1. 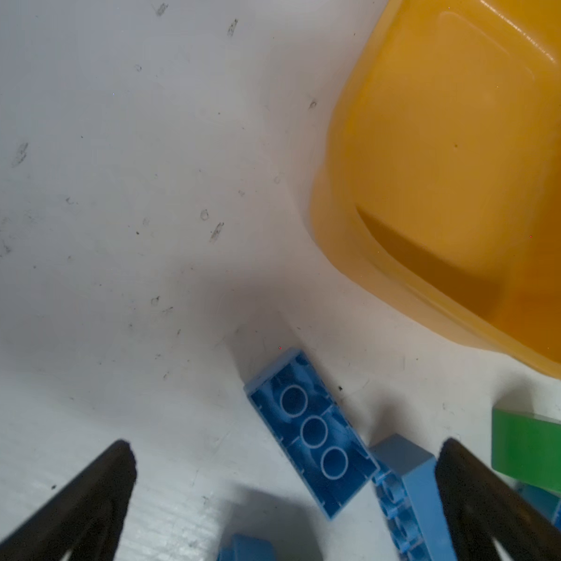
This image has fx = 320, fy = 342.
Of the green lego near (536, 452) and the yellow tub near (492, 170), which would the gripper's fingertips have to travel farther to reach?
yellow tub

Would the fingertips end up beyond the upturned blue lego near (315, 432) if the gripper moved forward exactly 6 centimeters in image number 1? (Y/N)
Y.

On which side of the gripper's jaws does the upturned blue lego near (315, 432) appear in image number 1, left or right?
right

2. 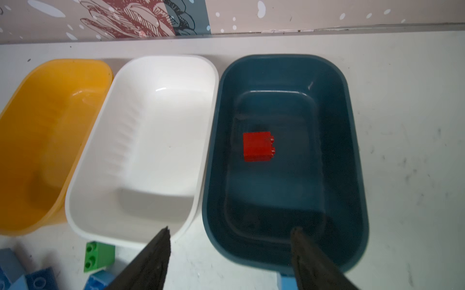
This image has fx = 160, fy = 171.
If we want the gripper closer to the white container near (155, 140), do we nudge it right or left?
left

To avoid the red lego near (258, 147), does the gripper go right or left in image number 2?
left

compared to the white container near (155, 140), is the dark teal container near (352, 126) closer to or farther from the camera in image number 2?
closer

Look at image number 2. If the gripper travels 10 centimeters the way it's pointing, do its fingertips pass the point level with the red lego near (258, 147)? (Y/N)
N.

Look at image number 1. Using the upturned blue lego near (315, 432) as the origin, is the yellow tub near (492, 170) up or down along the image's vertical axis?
up

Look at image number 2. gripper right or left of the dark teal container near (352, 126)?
left

